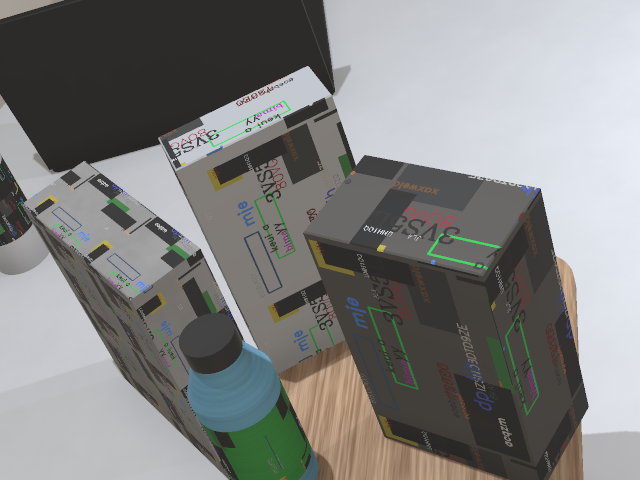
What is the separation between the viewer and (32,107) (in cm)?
128.2

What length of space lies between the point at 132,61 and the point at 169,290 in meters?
0.454

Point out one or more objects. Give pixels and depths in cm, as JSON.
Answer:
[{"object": "laptop", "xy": [146, 67], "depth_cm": 125.8}, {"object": "bottle", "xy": [243, 404], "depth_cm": 63.8}]

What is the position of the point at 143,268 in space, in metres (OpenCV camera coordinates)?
(-0.122, 0.020, 0.860)

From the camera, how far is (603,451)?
900 millimetres

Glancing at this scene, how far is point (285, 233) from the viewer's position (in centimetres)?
70.9

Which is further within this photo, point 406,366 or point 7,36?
point 7,36

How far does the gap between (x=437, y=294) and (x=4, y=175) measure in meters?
0.715

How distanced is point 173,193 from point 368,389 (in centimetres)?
63.1

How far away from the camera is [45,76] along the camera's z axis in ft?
4.110

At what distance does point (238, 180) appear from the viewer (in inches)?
26.62

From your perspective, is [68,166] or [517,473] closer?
[517,473]

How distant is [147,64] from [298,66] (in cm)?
15.3

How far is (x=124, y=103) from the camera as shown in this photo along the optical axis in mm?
1291

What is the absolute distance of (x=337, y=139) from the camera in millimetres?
685

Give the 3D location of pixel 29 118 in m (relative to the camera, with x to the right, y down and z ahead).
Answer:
(-0.301, -0.126, 1.292)

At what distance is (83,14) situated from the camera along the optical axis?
1200 mm

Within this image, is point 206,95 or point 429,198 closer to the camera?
point 429,198
